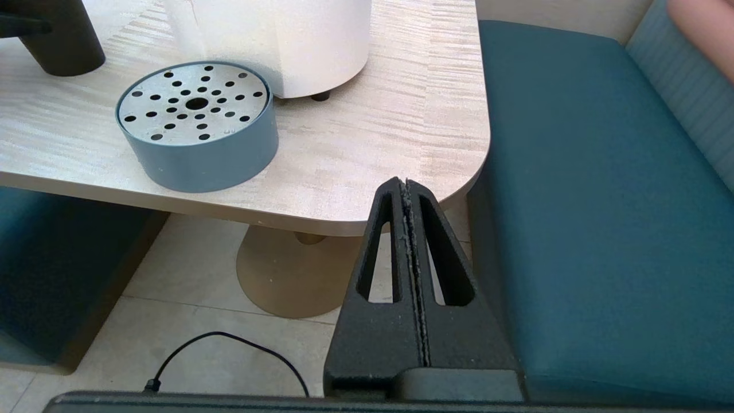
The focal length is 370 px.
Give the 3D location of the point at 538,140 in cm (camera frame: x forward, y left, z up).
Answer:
(82.9, -38.7, 15.0)

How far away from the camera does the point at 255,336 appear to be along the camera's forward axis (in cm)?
95.8

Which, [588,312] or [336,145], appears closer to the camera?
[336,145]

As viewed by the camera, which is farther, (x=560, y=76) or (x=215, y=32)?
(x=560, y=76)

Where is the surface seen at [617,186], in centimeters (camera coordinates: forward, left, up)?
(74.0, -51.0, 4.1)

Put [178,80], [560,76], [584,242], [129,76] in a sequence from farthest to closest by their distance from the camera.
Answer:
1. [560,76]
2. [584,242]
3. [129,76]
4. [178,80]

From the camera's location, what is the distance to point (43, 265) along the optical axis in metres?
0.73

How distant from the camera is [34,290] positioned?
71.9 centimetres

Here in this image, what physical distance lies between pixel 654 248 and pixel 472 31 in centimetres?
49.8

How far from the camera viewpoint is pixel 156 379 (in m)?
0.88

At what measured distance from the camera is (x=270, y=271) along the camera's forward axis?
105.3cm

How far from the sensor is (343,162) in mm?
328

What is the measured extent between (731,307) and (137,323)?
126.6 centimetres

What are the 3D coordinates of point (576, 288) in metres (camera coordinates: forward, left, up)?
(0.586, -0.336, -0.132)

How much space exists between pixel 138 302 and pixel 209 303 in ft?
0.65

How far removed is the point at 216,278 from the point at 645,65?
1454 mm

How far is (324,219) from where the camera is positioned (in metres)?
0.28

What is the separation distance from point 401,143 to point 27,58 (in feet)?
1.38

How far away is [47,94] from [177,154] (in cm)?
23.0

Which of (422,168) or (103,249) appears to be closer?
(422,168)

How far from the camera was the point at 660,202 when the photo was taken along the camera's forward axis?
28.23 inches

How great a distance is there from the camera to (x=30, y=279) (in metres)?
0.70

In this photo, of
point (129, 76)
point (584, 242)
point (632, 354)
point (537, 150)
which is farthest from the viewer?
point (537, 150)
